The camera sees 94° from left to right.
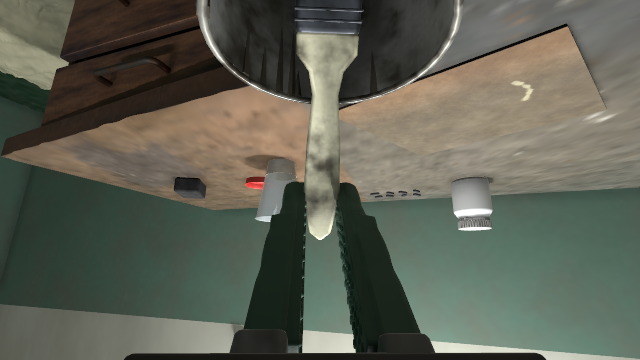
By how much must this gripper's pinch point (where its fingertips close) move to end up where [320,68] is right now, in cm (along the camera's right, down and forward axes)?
(0.0, -5.6, -4.0)

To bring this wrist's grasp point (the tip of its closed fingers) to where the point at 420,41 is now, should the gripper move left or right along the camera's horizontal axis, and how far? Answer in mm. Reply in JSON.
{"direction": "right", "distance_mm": 43}

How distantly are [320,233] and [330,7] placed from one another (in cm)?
10.4

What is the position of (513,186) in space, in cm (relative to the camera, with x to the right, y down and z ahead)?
(43.7, 1.5, 68.3)

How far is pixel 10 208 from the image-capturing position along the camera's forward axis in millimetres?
1407

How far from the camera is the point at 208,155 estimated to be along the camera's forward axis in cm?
50.1

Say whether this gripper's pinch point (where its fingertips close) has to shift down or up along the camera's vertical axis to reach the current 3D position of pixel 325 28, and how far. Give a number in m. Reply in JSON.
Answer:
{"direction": "up", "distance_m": 0.070}

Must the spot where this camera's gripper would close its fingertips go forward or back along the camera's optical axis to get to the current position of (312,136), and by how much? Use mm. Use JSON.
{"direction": "back", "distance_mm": 29}

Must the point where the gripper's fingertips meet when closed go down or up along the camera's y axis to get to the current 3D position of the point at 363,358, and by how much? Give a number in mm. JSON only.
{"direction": "down", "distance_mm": 25}

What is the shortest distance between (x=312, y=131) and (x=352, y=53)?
37 mm

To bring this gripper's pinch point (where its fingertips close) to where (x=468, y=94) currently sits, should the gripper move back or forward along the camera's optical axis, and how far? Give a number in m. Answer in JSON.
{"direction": "forward", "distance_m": 0.139}

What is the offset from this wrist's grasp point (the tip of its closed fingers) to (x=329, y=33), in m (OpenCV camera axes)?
(0.004, -0.069, -0.044)

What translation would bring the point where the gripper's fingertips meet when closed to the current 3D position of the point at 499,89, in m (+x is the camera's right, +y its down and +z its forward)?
(0.177, -0.098, 0.129)

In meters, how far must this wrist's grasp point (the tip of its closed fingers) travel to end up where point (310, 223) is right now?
0.02

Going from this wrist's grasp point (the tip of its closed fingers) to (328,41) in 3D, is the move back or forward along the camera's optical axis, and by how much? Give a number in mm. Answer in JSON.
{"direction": "back", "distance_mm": 43}

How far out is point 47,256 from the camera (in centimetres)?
129.8

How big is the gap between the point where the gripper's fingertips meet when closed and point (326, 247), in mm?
773

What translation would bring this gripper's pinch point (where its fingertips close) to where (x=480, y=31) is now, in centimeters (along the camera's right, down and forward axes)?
(12.1, -12.1, 5.9)

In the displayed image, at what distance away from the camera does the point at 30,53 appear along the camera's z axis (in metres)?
0.81
